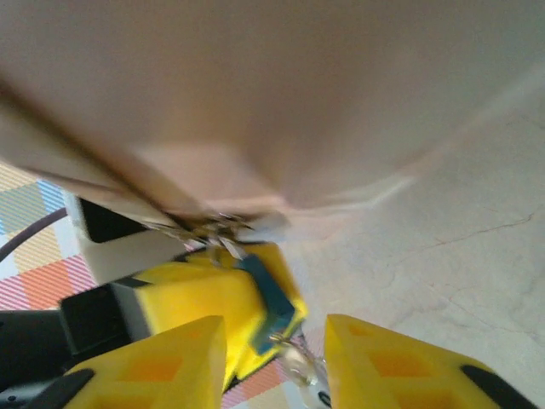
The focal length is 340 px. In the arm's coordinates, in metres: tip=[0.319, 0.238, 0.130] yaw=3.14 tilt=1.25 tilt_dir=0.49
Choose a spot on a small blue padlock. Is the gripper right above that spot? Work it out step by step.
Small blue padlock: at (271, 298)
Spot straight below the gripper: right of the picture
Error right in the picture: about -0.010 m
Error up in the picture: about -0.001 m
Picture right, in the arm's axes = (cos(yaw), sin(yaw)) = (cos(3.14), sin(3.14)) = (-1.000, 0.002)
Picture up, in the arm's axes = (-sin(yaw), cos(yaw)) = (-0.002, -1.000)
Move = error right * picture right + error up * picture up = -0.010 * (-1.000, 0.002) + (-0.001) * (-0.002, -1.000) = (0.010, 0.001) m
New position = tip + move = (0.319, 0.238) + (0.010, 0.001) = (0.329, 0.239) m
Distance to move = sqrt(0.010^2 + 0.001^2) = 0.010 m
Lined up (within 0.02 m)? 0.010 < 0.02, so yes
